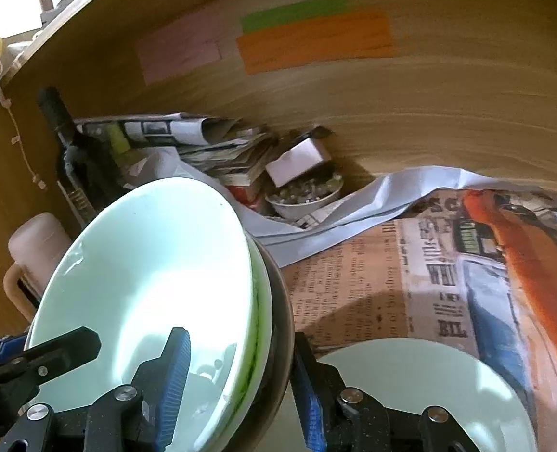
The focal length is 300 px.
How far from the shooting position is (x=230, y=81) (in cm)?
39.9

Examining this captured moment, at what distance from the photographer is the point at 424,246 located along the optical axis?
30.7 centimetres

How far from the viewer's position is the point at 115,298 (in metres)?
0.155

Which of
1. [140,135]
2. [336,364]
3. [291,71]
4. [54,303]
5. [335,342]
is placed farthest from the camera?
[291,71]

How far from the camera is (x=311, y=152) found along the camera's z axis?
357 millimetres

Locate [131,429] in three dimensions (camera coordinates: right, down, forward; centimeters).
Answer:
(-3.5, 5.0, 5.4)

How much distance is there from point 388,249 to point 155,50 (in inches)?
17.51

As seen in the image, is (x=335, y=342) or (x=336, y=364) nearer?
(x=336, y=364)

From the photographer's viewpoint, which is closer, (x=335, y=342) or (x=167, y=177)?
(x=335, y=342)

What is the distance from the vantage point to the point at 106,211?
0.149 m

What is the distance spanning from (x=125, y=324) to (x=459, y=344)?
0.247 m

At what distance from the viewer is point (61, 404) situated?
0.103m

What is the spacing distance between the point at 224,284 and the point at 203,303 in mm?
16

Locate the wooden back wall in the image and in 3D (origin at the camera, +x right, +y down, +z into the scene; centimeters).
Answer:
(436, 106), at (21.2, -16.1, 33.1)

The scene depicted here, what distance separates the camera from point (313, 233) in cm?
35.7

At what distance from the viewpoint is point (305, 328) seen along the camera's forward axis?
0.809 ft

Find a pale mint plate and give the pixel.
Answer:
(472, 404)

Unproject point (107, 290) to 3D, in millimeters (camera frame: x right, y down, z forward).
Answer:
(-102, 37, 154)

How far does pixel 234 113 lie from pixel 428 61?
0.951ft

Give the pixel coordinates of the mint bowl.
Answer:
[147,284]
